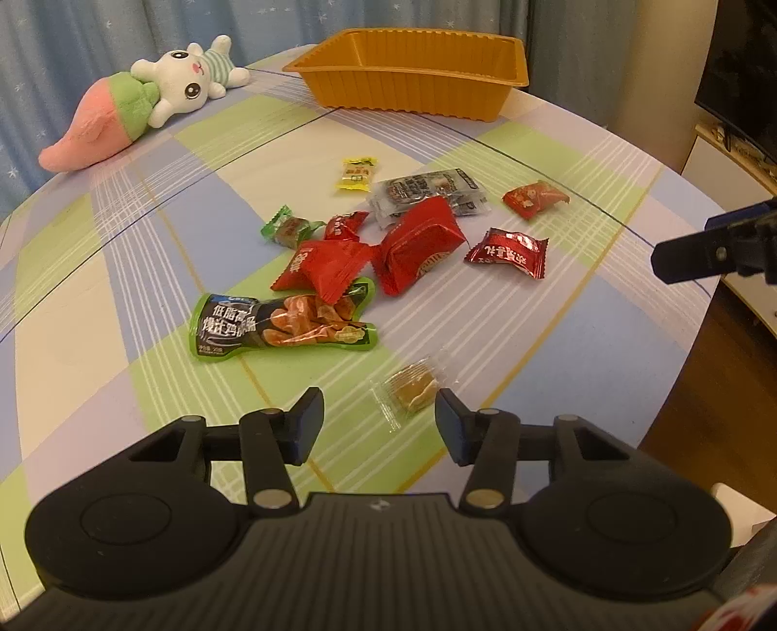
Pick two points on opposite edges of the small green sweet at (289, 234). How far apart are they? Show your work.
True size ≈ 2.4 cm
Endpoints: (284, 247), (297, 217)
Apparent size = √((297 - 284)² + (247 - 217)²) = 33 px
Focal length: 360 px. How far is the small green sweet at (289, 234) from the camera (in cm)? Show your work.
Depth = focal length · true size / apparent size = 360 · 2.4 / 33 = 26.2 cm
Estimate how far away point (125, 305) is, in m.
0.24
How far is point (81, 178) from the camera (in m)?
0.41
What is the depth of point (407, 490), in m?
0.16
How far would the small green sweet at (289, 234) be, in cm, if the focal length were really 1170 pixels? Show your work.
Depth = focal length · true size / apparent size = 1170 · 2.4 / 33 = 85.1 cm
